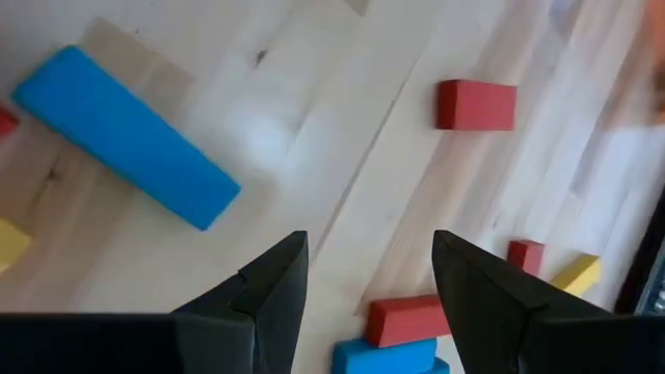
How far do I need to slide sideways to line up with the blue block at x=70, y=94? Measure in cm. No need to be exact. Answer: Left 10 cm.
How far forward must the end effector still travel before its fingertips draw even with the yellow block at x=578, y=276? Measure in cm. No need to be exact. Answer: 18 cm.
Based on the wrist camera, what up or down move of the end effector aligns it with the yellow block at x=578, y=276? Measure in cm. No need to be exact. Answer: Down 14 cm.
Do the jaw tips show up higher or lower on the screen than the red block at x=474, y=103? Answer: Lower.
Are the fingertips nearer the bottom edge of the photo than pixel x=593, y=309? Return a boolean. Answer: False.
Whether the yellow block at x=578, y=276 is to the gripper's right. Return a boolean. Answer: True
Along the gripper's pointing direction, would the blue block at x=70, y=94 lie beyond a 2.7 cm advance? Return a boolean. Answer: False
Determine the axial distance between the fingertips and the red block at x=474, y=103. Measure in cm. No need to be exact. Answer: 12 cm.
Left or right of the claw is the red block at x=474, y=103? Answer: Right.
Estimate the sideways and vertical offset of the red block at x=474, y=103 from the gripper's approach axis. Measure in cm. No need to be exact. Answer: Right 7 cm, up 3 cm.
